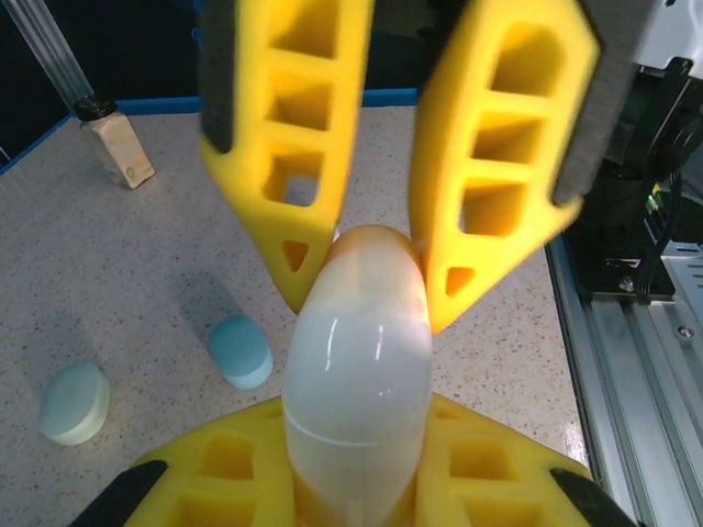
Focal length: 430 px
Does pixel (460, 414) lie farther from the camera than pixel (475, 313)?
No

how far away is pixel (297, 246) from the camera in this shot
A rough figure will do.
8 cm

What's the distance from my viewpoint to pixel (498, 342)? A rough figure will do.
33 cm

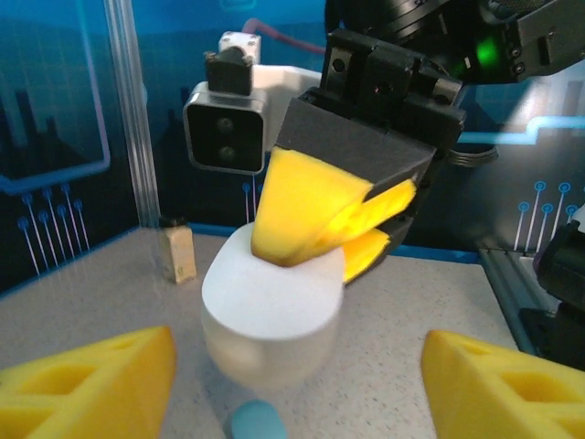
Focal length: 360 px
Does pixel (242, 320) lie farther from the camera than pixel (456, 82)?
No

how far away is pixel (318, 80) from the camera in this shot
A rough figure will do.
18 cm

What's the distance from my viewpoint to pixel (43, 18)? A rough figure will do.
59 cm

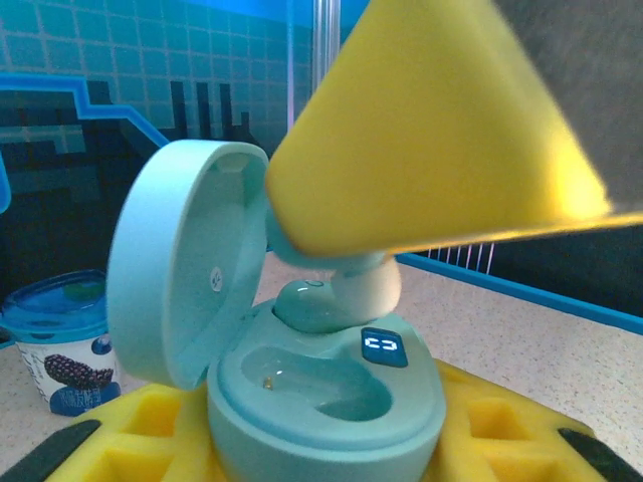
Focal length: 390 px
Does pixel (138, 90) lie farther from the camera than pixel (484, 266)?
No

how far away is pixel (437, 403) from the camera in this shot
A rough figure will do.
6 cm

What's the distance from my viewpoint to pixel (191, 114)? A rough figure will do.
60 cm

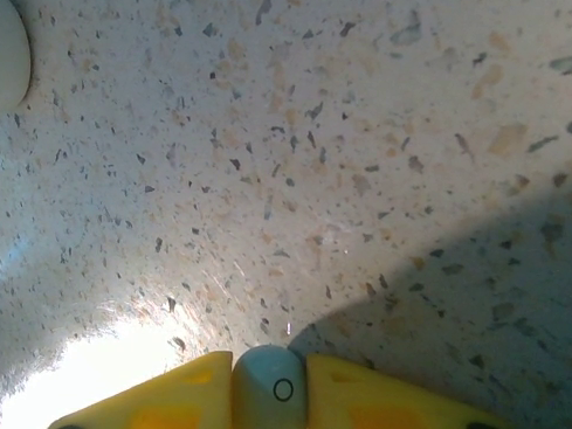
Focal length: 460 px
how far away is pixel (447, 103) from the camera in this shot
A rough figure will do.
7 cm

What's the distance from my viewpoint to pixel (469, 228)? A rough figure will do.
7 cm

